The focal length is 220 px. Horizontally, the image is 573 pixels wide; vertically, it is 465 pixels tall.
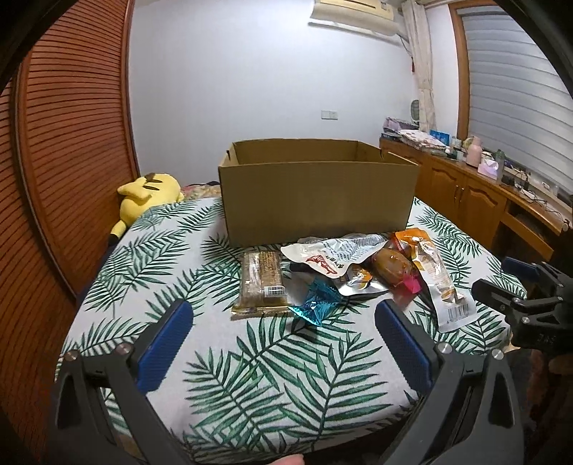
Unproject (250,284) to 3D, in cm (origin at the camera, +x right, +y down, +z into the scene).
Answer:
(-3.7, 4.9, 22.7)

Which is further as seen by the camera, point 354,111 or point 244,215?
point 354,111

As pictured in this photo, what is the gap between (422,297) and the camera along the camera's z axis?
8.96 inches

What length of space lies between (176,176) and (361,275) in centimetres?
216.8

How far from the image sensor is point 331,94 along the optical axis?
1765 millimetres

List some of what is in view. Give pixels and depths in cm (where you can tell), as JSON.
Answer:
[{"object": "leaf-print cloth", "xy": [251, 376], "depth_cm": 15.9}, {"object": "slatted wooden doors", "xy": [64, 178]}, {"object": "cardboard box", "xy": [315, 200], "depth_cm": 29.7}, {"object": "silver wrapper", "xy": [358, 284], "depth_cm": 23.8}]

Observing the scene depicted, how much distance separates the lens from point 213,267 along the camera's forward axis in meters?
0.283

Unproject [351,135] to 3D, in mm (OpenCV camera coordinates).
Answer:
(678, -1054, 2021)

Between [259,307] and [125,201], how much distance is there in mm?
900

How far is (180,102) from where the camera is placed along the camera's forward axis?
5.139 ft

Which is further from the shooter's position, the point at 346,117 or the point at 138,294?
the point at 346,117

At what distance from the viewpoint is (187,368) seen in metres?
0.159

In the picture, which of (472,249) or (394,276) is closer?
(394,276)

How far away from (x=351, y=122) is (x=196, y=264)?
2.201m

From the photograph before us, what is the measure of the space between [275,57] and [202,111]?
838 millimetres

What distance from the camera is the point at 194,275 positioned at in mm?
269

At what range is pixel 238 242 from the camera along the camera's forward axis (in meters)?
0.317

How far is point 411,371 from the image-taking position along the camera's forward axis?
0.212 feet
